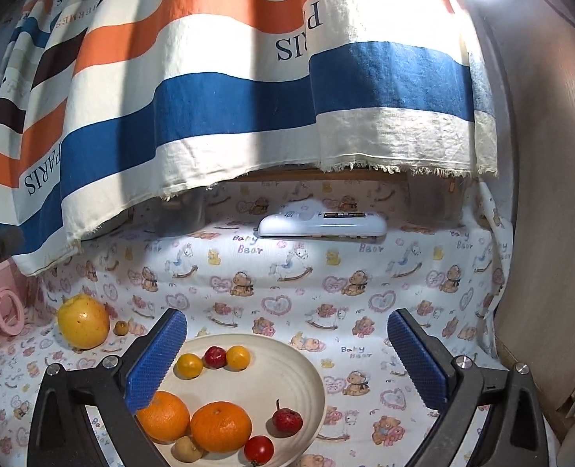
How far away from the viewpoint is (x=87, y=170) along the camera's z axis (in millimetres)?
180

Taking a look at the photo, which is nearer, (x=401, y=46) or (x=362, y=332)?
(x=401, y=46)

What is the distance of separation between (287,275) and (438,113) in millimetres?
222

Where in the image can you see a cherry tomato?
(258, 449)

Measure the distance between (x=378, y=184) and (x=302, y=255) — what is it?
0.196 m

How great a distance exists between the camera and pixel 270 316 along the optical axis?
0.955 feet

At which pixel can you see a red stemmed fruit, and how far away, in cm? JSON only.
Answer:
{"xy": [287, 420], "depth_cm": 15.4}

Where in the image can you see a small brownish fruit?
[186, 449]

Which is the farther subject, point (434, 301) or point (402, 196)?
point (402, 196)

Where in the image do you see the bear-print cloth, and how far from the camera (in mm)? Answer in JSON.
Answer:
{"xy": [366, 289], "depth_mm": 269}

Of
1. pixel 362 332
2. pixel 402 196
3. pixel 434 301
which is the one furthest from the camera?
pixel 402 196

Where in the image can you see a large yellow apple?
(83, 321)

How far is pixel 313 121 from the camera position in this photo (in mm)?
261

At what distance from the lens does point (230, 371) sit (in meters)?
0.236

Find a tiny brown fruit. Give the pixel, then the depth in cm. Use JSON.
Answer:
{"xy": [122, 327], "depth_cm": 28.6}

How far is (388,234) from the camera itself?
0.824 feet

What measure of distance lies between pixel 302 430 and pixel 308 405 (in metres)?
0.030

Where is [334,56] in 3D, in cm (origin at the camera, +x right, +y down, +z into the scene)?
(4.1, -15.9, 17.0)

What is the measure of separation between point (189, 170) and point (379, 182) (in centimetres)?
28.7

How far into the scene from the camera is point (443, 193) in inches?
9.68

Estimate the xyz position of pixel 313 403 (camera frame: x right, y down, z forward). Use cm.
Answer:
(2.4, 15.9, 18.4)

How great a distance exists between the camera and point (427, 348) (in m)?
0.069

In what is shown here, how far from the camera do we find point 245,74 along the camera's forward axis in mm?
223
